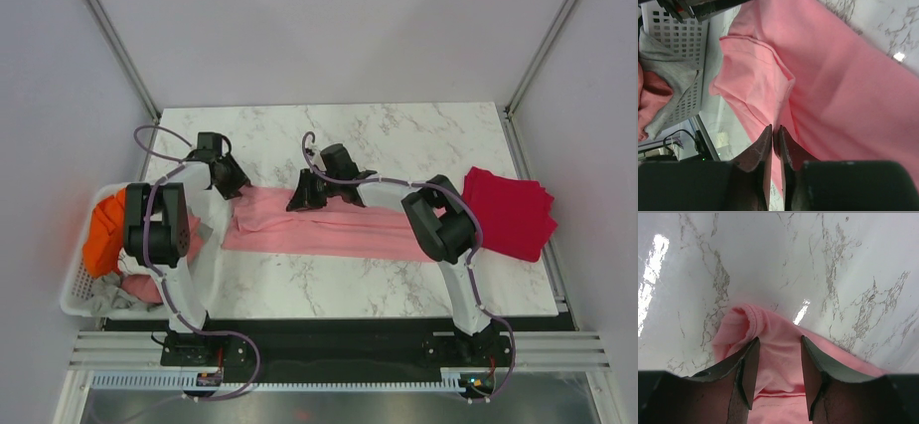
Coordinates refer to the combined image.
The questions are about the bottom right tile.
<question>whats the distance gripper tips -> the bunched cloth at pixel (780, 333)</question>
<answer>Roughly 0.7cm.</answer>
